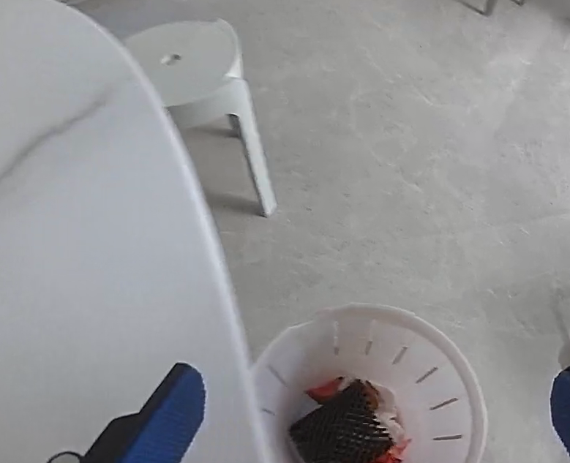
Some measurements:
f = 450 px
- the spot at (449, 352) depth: 0.46 metres
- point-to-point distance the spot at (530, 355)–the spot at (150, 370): 1.01 metres
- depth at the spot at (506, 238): 1.12 metres
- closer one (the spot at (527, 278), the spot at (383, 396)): the spot at (383, 396)
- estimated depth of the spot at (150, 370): 0.23 metres
